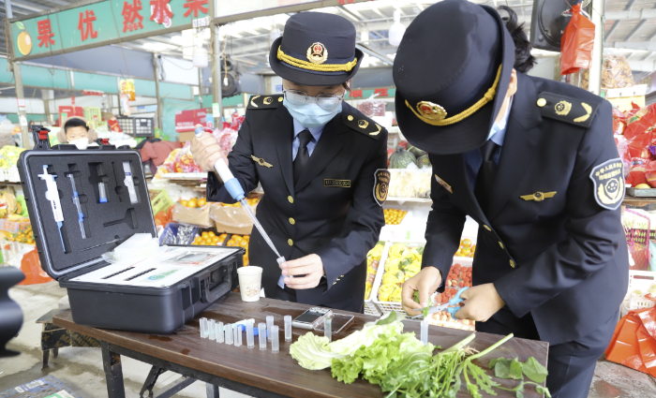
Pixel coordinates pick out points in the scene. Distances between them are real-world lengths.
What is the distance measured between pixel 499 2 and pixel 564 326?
755 cm

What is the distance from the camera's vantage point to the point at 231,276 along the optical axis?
146cm

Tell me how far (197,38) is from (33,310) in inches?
137

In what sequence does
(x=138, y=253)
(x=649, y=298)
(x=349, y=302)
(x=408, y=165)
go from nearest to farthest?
1. (x=138, y=253)
2. (x=349, y=302)
3. (x=649, y=298)
4. (x=408, y=165)

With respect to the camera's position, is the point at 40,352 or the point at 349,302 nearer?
the point at 349,302

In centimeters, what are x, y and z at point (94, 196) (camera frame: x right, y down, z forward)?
(-82, -1, 143)

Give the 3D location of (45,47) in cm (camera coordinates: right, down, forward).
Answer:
(-451, -242, 646)

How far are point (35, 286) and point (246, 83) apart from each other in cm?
941

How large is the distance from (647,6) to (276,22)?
20.5 feet

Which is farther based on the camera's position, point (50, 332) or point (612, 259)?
point (50, 332)

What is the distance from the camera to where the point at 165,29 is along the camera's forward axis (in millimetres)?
5031

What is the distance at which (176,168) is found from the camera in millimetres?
4113

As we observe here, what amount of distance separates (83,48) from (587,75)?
6458 millimetres

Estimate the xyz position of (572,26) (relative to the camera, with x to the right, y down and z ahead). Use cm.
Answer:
(152, -107, 253)

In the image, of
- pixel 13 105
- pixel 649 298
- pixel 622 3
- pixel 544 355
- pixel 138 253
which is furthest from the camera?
pixel 13 105

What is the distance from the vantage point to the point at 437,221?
4.55ft

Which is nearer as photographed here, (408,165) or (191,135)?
(408,165)

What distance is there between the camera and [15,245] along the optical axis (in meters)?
4.57

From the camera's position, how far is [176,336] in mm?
1146

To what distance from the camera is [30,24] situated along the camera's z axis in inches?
260

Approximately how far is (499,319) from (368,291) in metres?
1.64

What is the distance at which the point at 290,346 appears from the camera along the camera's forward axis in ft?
3.41

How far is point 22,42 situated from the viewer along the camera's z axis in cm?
679
